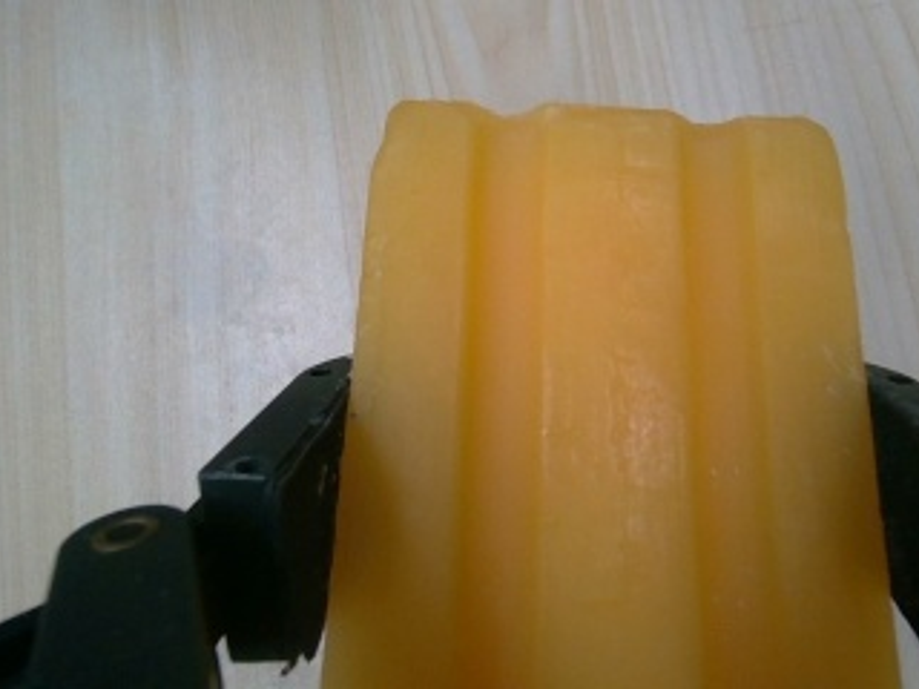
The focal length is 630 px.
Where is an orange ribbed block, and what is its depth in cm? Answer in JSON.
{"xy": [610, 503], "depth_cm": 7.4}
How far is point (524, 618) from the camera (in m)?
0.072
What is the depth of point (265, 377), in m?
0.176
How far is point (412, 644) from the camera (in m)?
0.072
